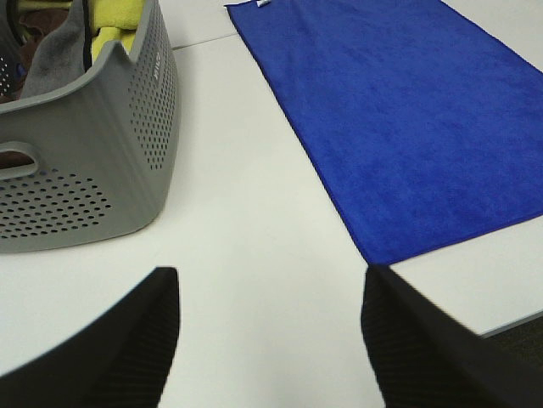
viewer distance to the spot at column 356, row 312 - 37.1 centimetres
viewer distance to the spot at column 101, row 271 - 42.5 centimetres
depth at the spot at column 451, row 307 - 36.6 centimetres
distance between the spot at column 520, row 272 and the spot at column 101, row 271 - 39.8 centimetres
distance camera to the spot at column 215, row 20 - 73.2 centimetres
